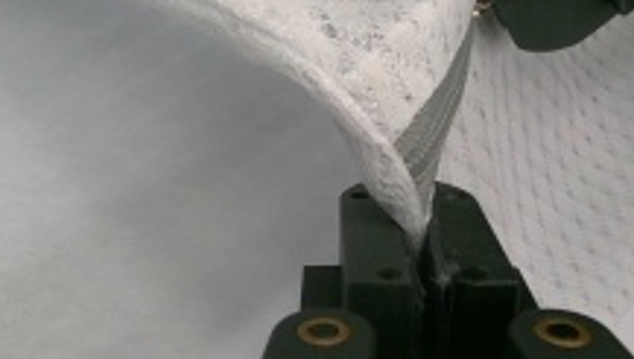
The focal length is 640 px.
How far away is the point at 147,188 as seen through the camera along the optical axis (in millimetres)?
124

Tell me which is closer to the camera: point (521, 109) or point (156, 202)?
point (156, 202)

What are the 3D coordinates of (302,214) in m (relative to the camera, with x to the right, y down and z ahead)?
(-0.003, 0.007, 0.132)

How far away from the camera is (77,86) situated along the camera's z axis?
0.126 metres

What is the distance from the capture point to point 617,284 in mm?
153

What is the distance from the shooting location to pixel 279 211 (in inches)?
5.14

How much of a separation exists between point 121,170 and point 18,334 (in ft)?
0.113

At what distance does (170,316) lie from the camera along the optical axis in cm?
11.7

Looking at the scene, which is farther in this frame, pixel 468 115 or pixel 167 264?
pixel 468 115

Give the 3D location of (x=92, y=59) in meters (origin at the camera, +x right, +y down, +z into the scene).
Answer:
(-0.044, -0.023, 0.128)

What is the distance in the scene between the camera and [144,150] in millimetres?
126

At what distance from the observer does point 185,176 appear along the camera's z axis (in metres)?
0.127

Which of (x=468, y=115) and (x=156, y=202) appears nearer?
(x=156, y=202)

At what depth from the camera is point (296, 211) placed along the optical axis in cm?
13.2

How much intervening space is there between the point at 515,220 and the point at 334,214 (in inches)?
1.83

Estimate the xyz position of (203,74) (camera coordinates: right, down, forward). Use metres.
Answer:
(-0.024, -0.022, 0.135)

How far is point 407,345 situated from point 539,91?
110mm

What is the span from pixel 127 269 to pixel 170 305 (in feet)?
0.034

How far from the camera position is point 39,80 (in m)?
0.124

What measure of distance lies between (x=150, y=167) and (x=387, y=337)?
0.068 m
